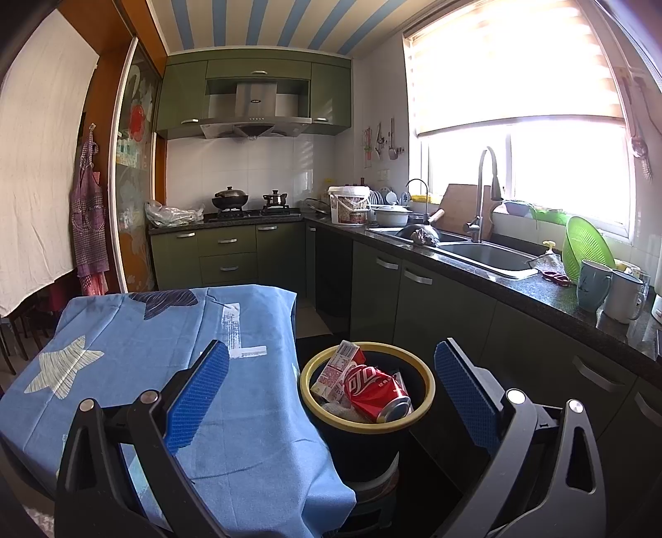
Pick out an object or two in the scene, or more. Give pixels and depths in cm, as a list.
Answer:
- crushed red soda can (375, 391): 36.5 cm
- yellow-rimmed black bin (426, 397): 35.0 cm

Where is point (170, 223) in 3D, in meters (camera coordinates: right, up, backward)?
(-1.227, 0.384, -1.690)

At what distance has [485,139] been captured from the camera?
1055 millimetres

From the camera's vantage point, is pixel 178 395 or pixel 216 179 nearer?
pixel 178 395

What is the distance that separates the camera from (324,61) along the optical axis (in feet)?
5.85

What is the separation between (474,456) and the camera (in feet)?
1.67

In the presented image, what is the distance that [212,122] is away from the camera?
1.62 metres

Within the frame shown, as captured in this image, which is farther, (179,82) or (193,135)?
(193,135)

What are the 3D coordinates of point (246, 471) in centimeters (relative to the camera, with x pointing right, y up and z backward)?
(-8.2, -20.3, -19.0)

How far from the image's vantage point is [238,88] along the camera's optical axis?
5.589 ft

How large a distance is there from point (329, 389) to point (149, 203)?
196.2cm

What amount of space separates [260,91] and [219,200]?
1.06 meters

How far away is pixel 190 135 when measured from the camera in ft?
6.22

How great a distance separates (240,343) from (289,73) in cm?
231.2

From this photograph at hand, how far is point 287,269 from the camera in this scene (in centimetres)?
209.6

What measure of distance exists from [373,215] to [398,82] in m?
1.12

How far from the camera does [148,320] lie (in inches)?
18.63

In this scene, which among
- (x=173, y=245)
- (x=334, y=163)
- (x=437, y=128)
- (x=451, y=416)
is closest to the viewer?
(x=451, y=416)
